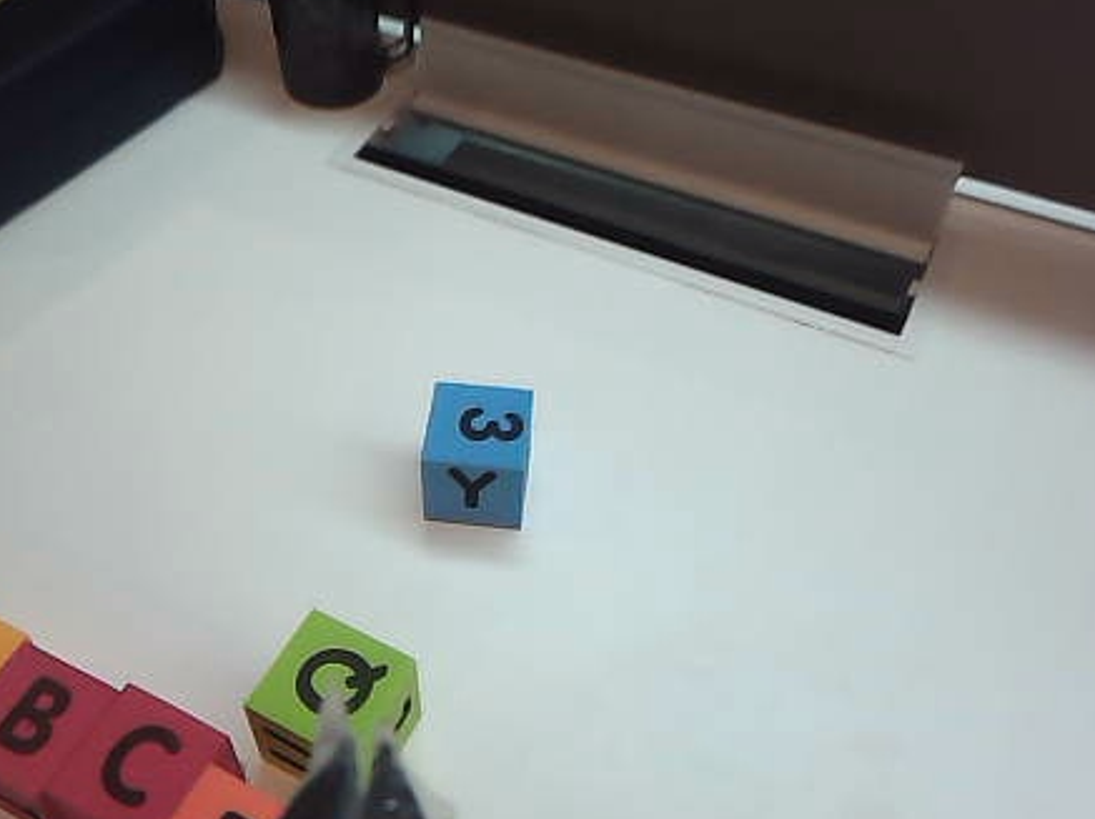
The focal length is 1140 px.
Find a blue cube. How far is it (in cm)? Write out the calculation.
Pixel: (479, 429)
Opposite edges: (468, 523), (482, 386)
Size in the image = √((482 - 468)² + (523 - 386)²) = 138 px
Actual size ≈ 6.9 cm
Depth = focal length × actual size / size in the image = 1140 × 6.9 / 138 = 57.0 cm
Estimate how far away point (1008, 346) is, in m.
0.653
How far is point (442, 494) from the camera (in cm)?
55.9
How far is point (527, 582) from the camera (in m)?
0.552
